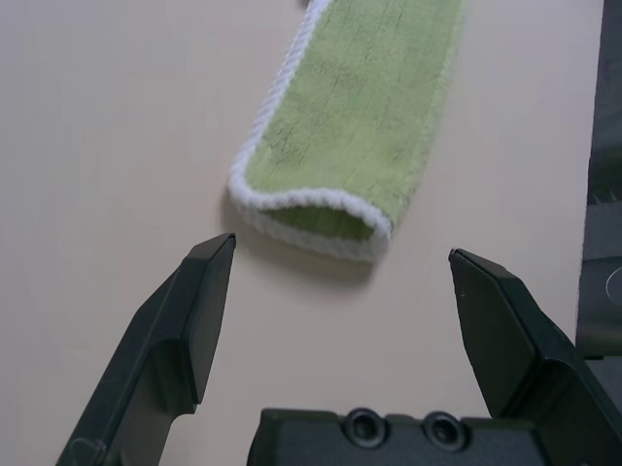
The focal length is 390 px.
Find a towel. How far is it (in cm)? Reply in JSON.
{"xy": [327, 170], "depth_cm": 20.1}
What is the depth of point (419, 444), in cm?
5.8
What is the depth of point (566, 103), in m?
0.251
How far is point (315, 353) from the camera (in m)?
0.188
